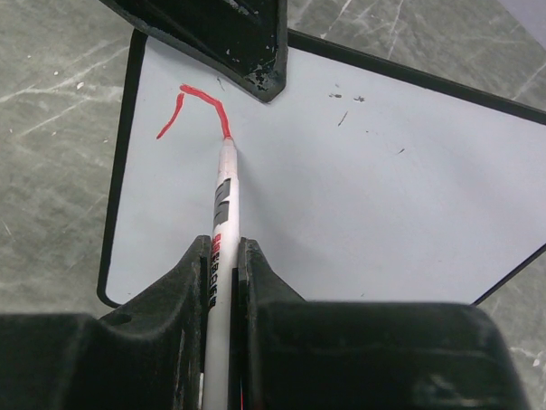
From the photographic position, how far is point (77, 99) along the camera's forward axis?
300mm

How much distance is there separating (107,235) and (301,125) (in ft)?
0.42

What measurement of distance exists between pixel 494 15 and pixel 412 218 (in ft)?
1.41

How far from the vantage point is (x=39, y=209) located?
0.908ft

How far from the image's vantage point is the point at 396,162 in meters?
0.22

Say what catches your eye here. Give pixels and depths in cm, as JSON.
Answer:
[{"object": "board", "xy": [361, 193], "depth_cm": 23.1}, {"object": "short red angular stroke", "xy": [217, 103], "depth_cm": 17.7}, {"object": "white marker", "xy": [224, 202], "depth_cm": 15.3}]

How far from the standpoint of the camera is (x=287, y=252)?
25.9 centimetres

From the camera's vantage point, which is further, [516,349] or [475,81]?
[475,81]

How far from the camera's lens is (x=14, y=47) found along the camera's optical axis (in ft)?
0.94

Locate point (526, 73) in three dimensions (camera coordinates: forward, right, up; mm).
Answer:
(535, 333, 173)

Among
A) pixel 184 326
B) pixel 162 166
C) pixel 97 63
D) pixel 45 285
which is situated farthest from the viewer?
pixel 97 63

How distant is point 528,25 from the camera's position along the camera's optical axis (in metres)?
0.55

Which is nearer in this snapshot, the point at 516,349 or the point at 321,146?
the point at 321,146

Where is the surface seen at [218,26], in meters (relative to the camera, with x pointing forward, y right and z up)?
(0.143, -0.020, 0.066)

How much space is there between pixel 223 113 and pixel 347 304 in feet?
0.51

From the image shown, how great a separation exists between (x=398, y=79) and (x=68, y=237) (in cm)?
24.6

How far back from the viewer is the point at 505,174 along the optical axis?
236 millimetres

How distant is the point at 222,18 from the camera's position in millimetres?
141
